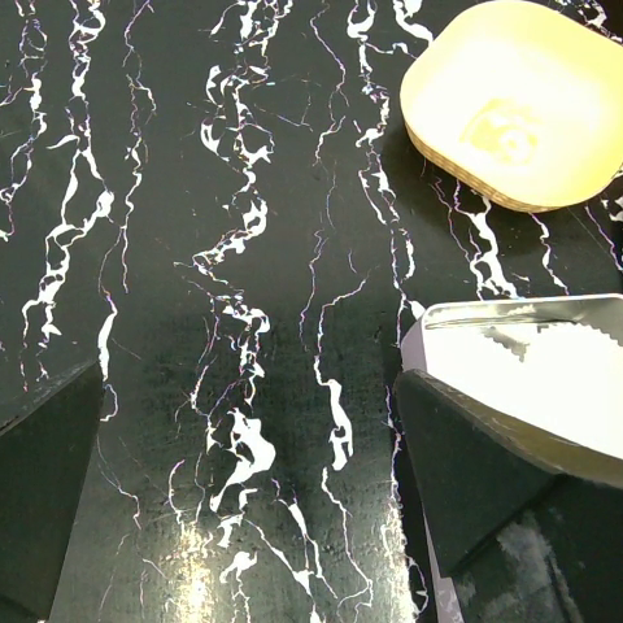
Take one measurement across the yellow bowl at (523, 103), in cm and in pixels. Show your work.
Real size ≈ 14.4 cm
Edge pixels: (432, 43), (622, 164)
Size in pixels = √((622 - 432)² + (164 - 43)²) = 225 px
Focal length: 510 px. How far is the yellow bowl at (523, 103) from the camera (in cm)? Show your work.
Depth = focal length · real size / size in pixels = 510 · 14.4 / 225 = 32.6 cm
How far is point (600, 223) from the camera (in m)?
0.330
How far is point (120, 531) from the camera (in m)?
0.284
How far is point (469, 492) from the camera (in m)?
0.091
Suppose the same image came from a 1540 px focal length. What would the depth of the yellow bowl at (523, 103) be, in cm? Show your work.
Depth = focal length · real size / size in pixels = 1540 · 14.4 / 225 = 98.6 cm
